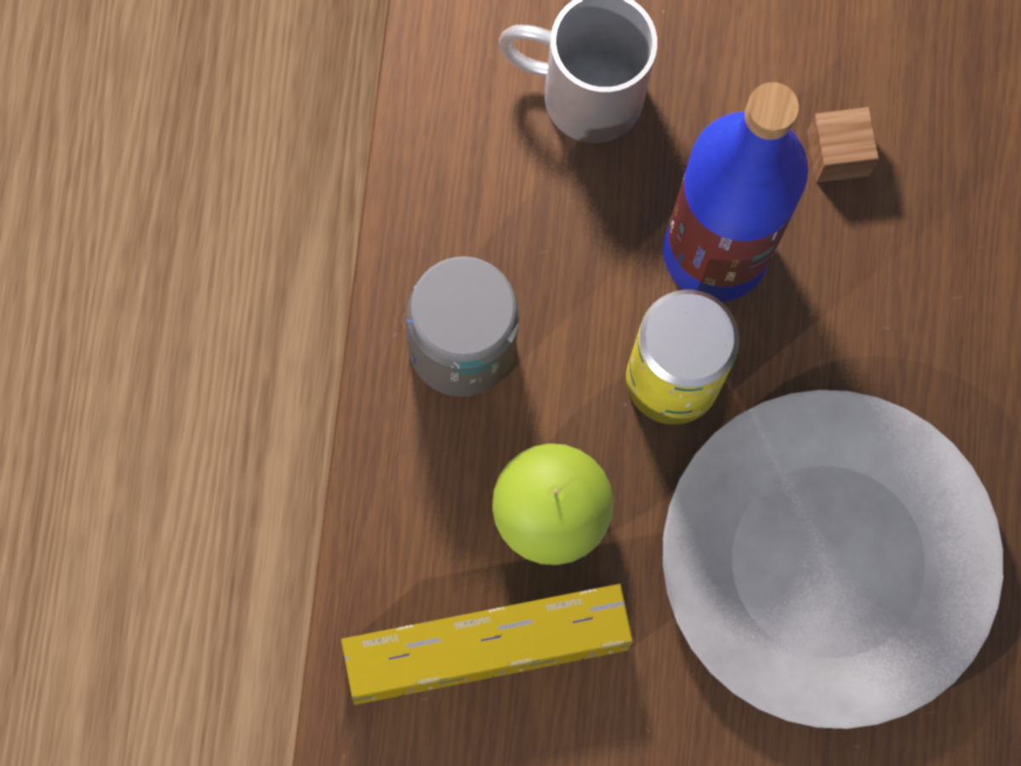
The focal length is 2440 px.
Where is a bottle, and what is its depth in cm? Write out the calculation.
Location: (738, 197)
Opposite edges: (686, 171), (796, 208)
Apparent span = √((796 − 686)² + (208 − 171)²) = 116 px
Actual span ≈ 7.4 cm
Distance = focal length × actual span ÷ apparent span = 2440 × 7.4 ÷ 116 = 155.7 cm
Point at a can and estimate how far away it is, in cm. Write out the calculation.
Location: (681, 357)
Opposite edges: (635, 342), (727, 372)
Apparent span = √((727 − 635)² + (372 − 342)²) = 97 px
Actual span ≈ 6.3 cm
Distance = focal length × actual span ÷ apparent span = 2440 × 6.3 ÷ 97 = 158.5 cm
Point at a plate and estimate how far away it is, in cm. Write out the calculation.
Location: (833, 559)
Opposite edges: (687, 468), (979, 650)
Apparent span = √((979 − 687)² + (650 − 468)²) = 344 px
Actual span ≈ 23.3 cm
Distance = focal length × actual span ÷ apparent span = 2440 × 23.3 ÷ 344 = 165.3 cm
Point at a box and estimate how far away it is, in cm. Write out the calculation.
Location: (487, 644)
Opposite edges: (347, 672), (626, 616)
Apparent span = √((626 − 347)² + (672 − 616)²) = 285 px
Actual span ≈ 19.0 cm
Distance = focal length × actual span ÷ apparent span = 2440 × 19.0 ÷ 285 = 162.7 cm
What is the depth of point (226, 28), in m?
2.639
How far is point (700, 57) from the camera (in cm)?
177.6
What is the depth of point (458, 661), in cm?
162.3
